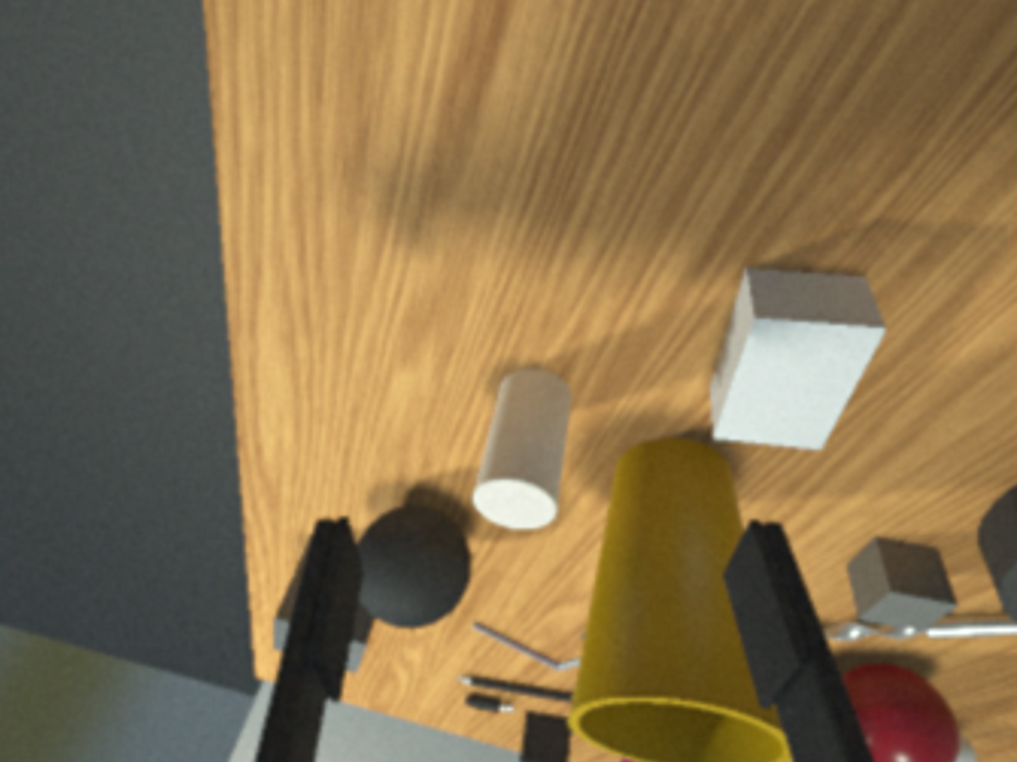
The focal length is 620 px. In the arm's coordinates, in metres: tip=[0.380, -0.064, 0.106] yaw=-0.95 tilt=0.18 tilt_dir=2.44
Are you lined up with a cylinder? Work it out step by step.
Cylinder: at (523, 450)
Where the gripper would land: (584, 267)
Offset right in the image ≈ -0.011 m
Offset up in the image ≈ -0.045 m
Image right, in the arm's axes = (cos(yaw), sin(yaw)) = (cos(-0.95), sin(-0.95)) = (0.582, -0.813)
Image up, in the arm's axes = (-sin(yaw), cos(yaw)) = (0.813, 0.582)
Move = offset right × image right + offset up × image up = -0.011 × (0.582, -0.813) + (-0.045) × (0.813, 0.582) = (-0.043, -0.017) m
Target = tip + move = (0.380, -0.064) + (-0.043, -0.017) = (0.337, -0.081) m
Distance to move = √((-0.043)² + (-0.017)²) = 0.046 m
Lined up (within 0.02 m)? 0.046 ≥ 0.02, so no
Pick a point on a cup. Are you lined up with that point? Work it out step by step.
Cup: at (672, 623)
Where the gripper would land: (584, 267)
Offset right in the image ≈ 0.040 m
Offset up in the image ≈ -0.067 m
Image right, in the arm's axes = (cos(yaw), sin(yaw)) = (cos(-0.95), sin(-0.95)) = (0.582, -0.813)
Image up, in the arm's axes = (-sin(yaw), cos(yaw)) = (0.813, 0.582)
Move = offset right × image right + offset up × image up = 0.040 × (0.582, -0.813) + (-0.067) × (0.813, 0.582) = (-0.031, -0.072) m
Target = tip + move = (0.380, -0.064) + (-0.031, -0.072) = (0.349, -0.136) m
Distance to move = √((-0.031)² + (-0.072)²) = 0.078 m
Lined up (within 0.02 m)? 0.078 ≥ 0.02, so no
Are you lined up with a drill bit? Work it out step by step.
Drill bit: at (945, 626)
Where the gripper would land: (584, 267)
Offset right in the image ≈ 0.185 m
Offset up in the image ≈ -0.171 m
Image right, in the arm's axes = (cos(yaw), sin(yaw)) = (cos(-0.95), sin(-0.95)) = (0.582, -0.813)
Image up, in the arm's axes = (-sin(yaw), cos(yaw)) = (0.813, 0.582)
Move = offset right × image right + offset up × image up = 0.185 × (0.582, -0.813) + (-0.171) × (0.813, 0.582) = (-0.031, -0.250) m
Target = tip + move = (0.380, -0.064) + (-0.031, -0.250) = (0.349, -0.314) m
Distance to move = √((-0.031)² + (-0.250)²) = 0.252 m
Lined up (within 0.02 m)? 0.252 ≥ 0.02, so no
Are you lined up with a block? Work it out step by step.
Block: at (793, 356)
Where the gripper would land: (584, 267)
Offset right in the image ≈ 0.061 m
Offset up in the image ≈ -0.007 m
Image right, in the arm's axes = (cos(yaw), sin(yaw)) = (cos(-0.95), sin(-0.95)) = (0.582, -0.813)
Image up, in the arm's axes = (-sin(yaw), cos(yaw)) = (0.813, 0.582)
Move = offset right × image right + offset up × image up = 0.061 × (0.582, -0.813) + (-0.007) × (0.813, 0.582) = (0.030, -0.054) m
Target = tip + move = (0.380, -0.064) + (0.030, -0.054) = (0.410, -0.118) m
Distance to move = √(0.030² + (-0.054)²) = 0.062 m
Lined up (within 0.02 m)? 0.062 ≥ 0.02, so no
